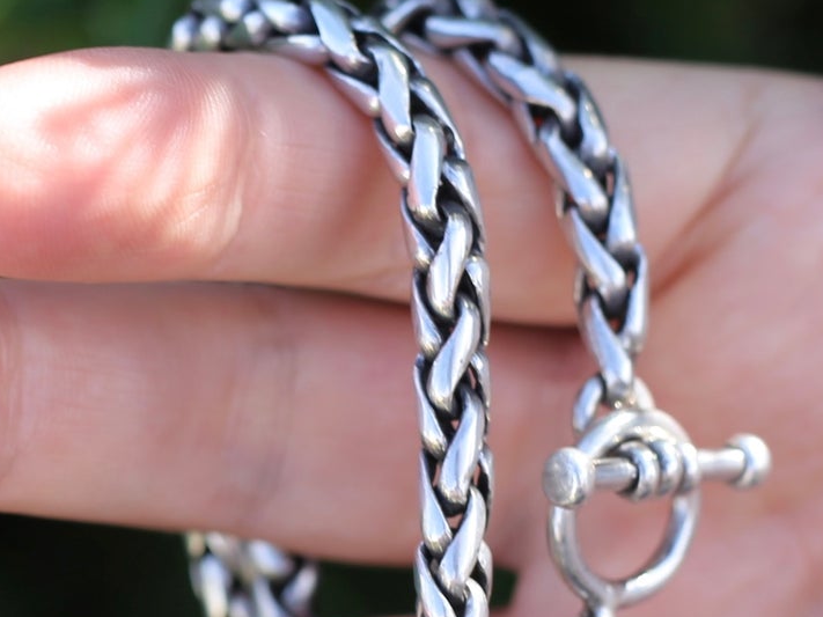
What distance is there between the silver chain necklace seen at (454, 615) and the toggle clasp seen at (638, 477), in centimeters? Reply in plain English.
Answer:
The straight-line distance between the silver chain necklace seen at (454, 615) and the toggle clasp seen at (638, 477) is 1.8 centimeters.
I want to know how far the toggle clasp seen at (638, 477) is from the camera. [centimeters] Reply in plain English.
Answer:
The estimated depth of the toggle clasp seen at (638, 477) from the camera is 18.3 centimeters.
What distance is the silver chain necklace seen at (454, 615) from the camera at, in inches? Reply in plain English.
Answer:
The silver chain necklace seen at (454, 615) appears at a camera distance of 7.0 inches.
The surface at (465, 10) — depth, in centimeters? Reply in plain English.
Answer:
In this image, the depth of the surface at (465, 10) is roughly 19.3 centimeters.
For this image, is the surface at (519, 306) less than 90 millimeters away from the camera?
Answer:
no
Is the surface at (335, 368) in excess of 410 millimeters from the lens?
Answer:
no
